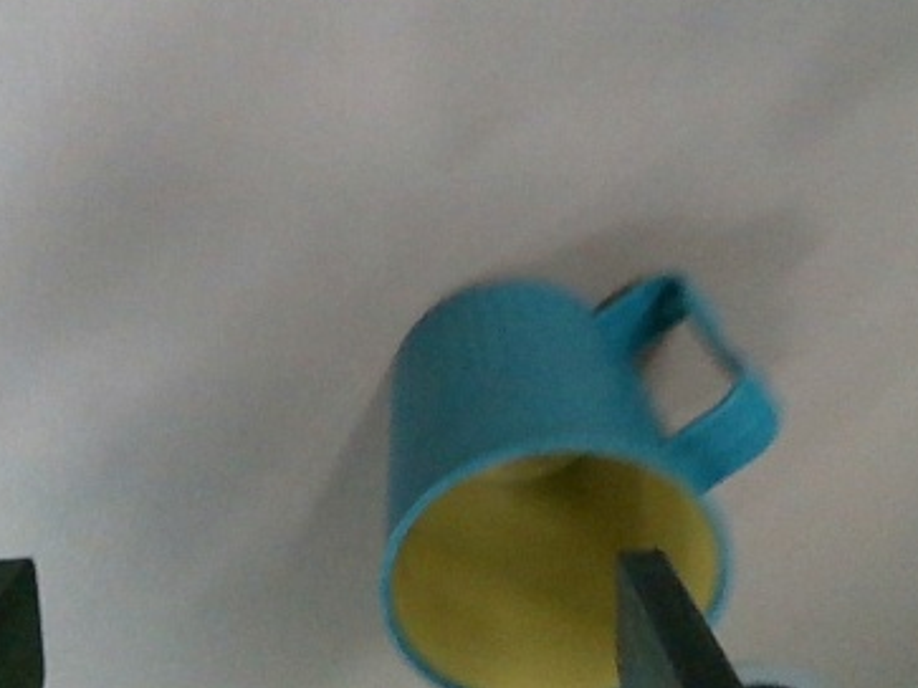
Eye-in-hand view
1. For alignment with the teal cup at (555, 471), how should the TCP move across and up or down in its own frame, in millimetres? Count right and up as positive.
62, -39
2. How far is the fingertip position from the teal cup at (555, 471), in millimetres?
157
